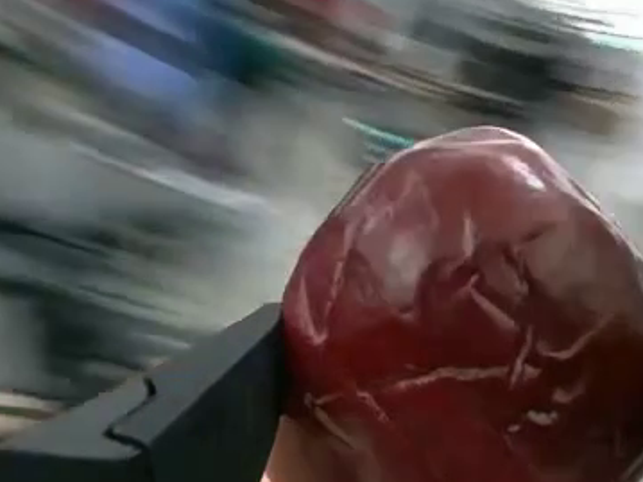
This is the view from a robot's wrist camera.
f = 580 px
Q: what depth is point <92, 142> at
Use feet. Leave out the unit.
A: 5.0
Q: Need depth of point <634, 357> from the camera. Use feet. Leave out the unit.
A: 0.3
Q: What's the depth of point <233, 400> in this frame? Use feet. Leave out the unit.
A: 0.3
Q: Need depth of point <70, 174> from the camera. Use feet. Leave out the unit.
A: 4.9
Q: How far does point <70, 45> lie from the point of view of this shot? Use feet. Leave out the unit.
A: 5.0
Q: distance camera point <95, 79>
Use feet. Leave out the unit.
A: 5.1
